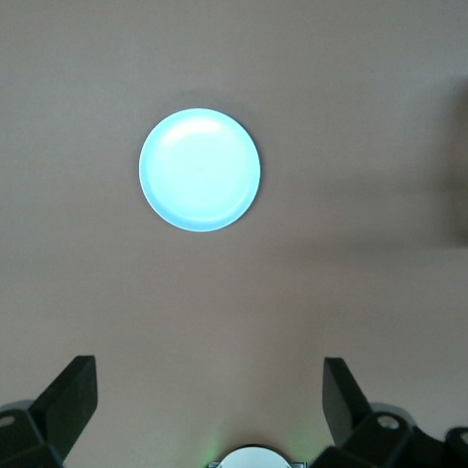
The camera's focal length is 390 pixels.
**Question:** Guess how far the light blue plate at (201, 170) is from the lens. In cm, please. No need to be exact. Tell me briefly.
**Answer:** 59 cm.

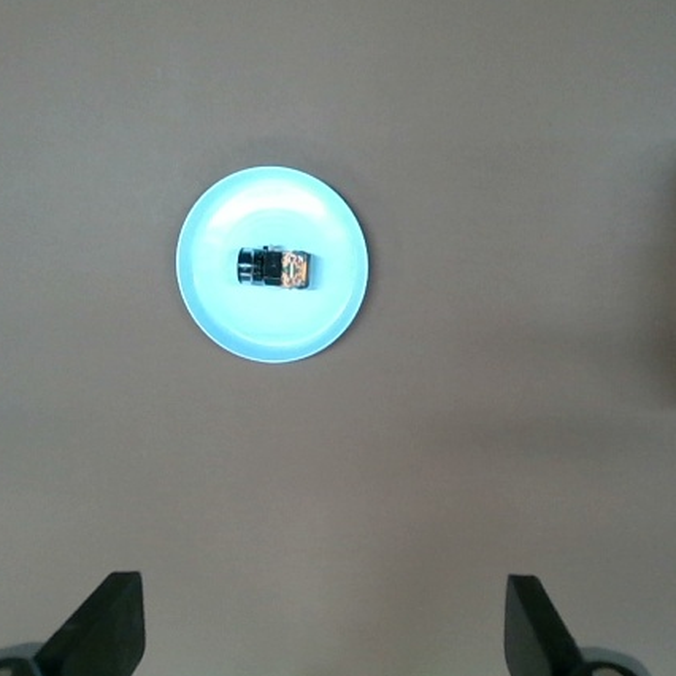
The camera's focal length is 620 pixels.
**Question:** Guess how far the light blue plate is from the lens. In cm, please. No need to be exact. Tell me briefly.
**Answer:** 59 cm.

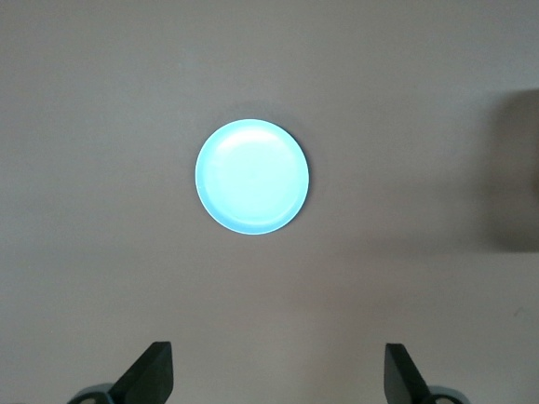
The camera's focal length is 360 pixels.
**Question:** Guess how far the light blue plate at (251, 174) is from the lens. In cm, please. No need to be exact. Tell me briefly.
**Answer:** 59 cm.

